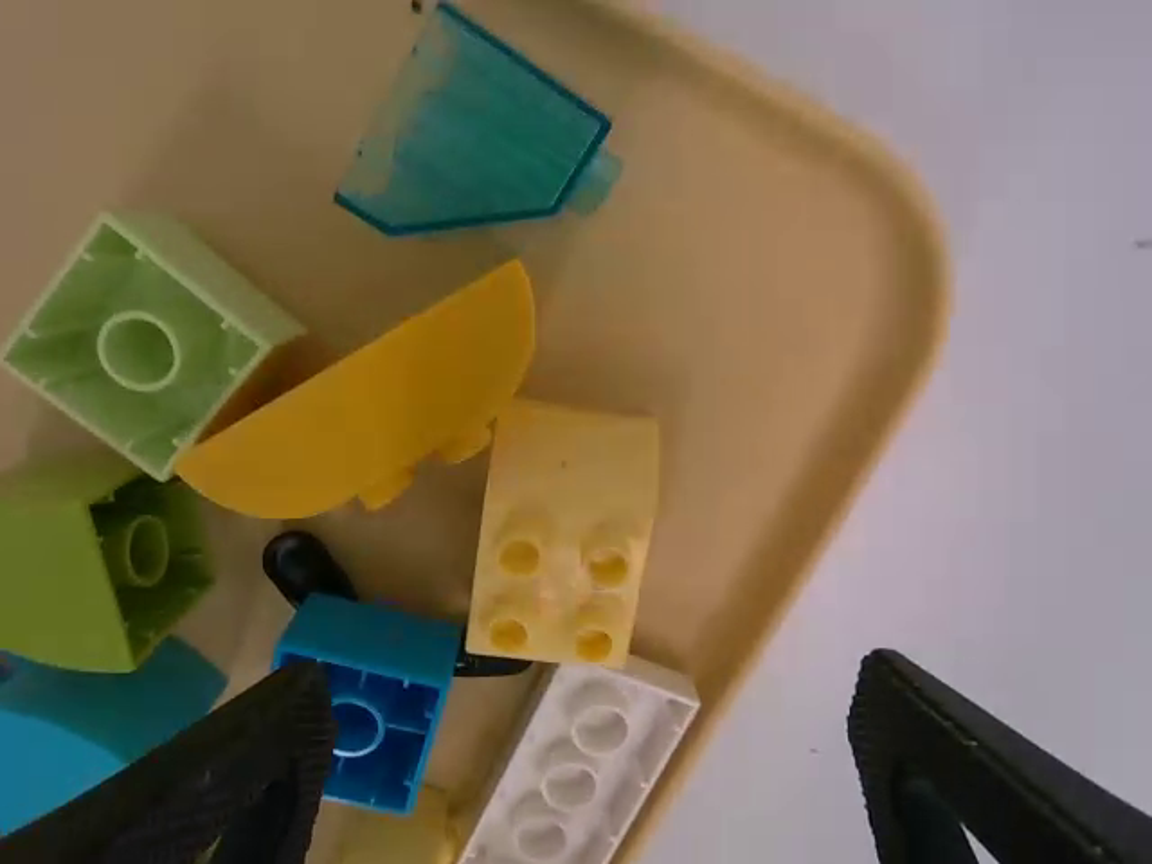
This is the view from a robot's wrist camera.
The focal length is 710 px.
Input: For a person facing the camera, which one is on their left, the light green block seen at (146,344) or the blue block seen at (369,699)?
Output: the blue block
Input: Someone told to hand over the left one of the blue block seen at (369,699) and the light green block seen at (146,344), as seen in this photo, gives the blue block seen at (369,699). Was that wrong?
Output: yes
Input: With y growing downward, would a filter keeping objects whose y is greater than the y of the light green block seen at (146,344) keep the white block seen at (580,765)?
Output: yes
